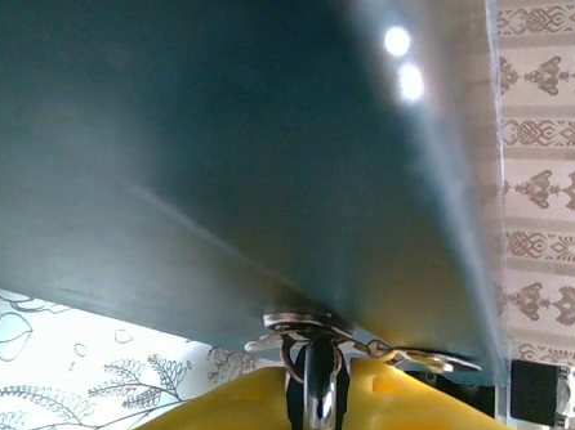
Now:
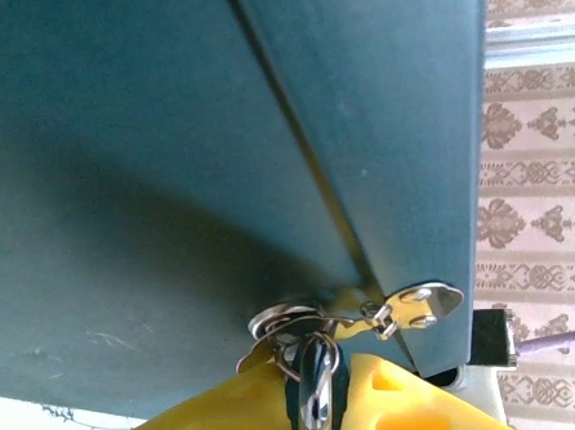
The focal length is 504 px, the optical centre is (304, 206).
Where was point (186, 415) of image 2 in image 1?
on the gripper
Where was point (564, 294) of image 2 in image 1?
out of view
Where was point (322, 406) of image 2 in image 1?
moved
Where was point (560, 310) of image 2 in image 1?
out of view
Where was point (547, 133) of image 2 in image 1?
out of view
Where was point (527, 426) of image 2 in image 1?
out of view
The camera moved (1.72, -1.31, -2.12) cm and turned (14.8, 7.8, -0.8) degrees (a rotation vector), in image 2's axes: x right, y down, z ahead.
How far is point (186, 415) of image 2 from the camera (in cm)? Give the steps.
Same point in image 1: it moves with the camera, so can't triangulate
Depth ~ 7.2 cm
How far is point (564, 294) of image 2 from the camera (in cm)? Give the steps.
Same point in image 1: out of view, so can't triangulate
Depth ~ 63.4 cm
